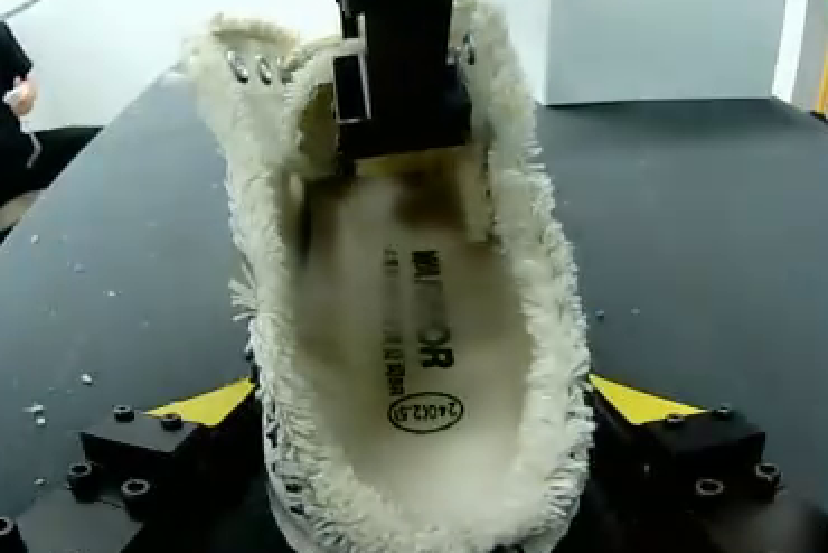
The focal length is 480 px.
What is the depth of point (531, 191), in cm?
10.1
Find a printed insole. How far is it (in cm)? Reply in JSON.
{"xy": [448, 336], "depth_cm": 11.9}
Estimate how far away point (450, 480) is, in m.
0.088
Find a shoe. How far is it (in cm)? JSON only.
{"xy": [477, 448], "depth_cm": 9.4}
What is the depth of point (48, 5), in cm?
110.5
